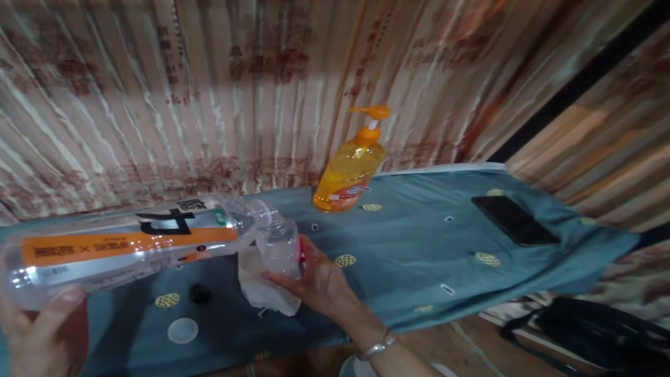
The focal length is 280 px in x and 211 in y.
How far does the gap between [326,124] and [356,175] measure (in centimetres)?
55.5

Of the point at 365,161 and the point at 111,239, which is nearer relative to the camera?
the point at 111,239

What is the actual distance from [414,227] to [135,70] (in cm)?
86.4

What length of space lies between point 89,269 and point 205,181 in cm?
96.8

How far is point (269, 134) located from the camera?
3.199ft

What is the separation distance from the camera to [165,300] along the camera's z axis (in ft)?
1.156

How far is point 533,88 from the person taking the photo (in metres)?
1.108

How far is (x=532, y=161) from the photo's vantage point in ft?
3.837

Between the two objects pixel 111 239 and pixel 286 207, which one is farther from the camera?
pixel 286 207

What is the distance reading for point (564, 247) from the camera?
0.671 metres

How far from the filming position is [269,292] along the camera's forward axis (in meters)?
0.395

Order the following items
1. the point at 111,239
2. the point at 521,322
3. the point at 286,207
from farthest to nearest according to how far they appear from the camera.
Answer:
the point at 521,322 → the point at 286,207 → the point at 111,239

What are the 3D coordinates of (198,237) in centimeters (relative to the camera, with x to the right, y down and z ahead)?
(-11.3, 5.5, 21.1)

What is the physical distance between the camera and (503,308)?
0.992 metres

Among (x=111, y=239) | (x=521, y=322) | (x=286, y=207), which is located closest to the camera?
(x=111, y=239)

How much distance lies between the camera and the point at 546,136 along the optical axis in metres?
1.145

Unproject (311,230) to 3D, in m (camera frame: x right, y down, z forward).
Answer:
(-0.045, 0.110, 0.543)

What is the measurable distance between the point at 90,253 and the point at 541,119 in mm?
941

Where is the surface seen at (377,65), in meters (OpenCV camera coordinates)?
(0.110, -0.490, 0.965)

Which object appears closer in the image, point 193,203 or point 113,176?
point 193,203

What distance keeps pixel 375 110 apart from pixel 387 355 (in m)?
0.396

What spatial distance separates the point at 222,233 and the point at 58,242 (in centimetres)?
12.5

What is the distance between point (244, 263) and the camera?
0.432m
